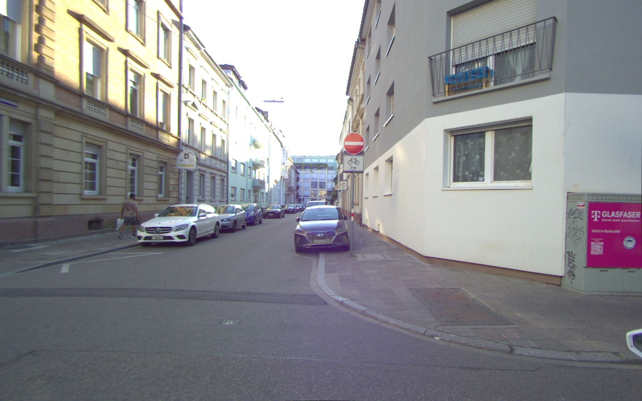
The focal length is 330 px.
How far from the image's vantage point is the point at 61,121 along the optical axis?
1175 centimetres

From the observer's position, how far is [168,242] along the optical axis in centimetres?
1194

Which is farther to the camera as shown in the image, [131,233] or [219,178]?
[219,178]

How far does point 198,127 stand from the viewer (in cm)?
2501

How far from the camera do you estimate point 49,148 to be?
11.2 metres

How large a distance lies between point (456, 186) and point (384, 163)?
617cm

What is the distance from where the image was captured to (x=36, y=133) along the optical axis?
10601 mm

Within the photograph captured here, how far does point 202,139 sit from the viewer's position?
84.5 feet

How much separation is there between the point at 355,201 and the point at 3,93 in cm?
2022

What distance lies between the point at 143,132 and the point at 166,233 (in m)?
8.62

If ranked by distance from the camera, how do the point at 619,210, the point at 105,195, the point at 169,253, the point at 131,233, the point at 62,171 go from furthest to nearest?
1. the point at 105,195
2. the point at 131,233
3. the point at 62,171
4. the point at 169,253
5. the point at 619,210

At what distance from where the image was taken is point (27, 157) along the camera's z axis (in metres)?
10.5

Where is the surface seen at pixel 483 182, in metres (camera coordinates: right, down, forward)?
(3.50, -0.43, 7.19)

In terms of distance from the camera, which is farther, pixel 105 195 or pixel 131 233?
pixel 105 195

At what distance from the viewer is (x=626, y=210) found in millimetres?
5580

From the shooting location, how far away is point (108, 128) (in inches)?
560

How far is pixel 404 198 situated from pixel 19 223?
11.7 meters

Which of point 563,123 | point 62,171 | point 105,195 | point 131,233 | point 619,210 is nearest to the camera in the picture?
point 619,210

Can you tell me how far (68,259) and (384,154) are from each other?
10.4 metres

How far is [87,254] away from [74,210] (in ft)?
13.8

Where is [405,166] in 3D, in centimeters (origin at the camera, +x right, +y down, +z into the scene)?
(237, -101, 947)

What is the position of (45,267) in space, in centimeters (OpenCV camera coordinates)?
(-631, 140, 747)

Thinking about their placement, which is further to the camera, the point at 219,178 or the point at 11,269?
the point at 219,178
